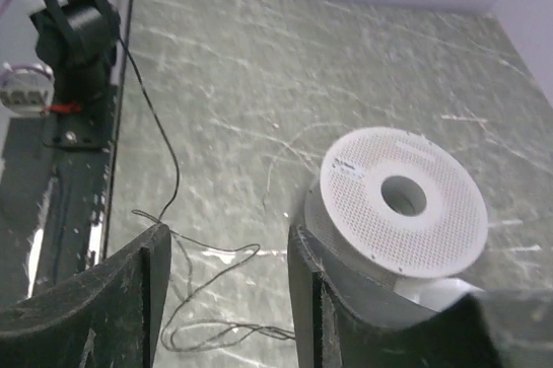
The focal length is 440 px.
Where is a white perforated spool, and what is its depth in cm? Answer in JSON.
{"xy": [425, 245], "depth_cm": 46.6}
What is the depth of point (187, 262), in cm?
48.5
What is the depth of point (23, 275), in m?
0.442
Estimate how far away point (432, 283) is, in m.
0.450
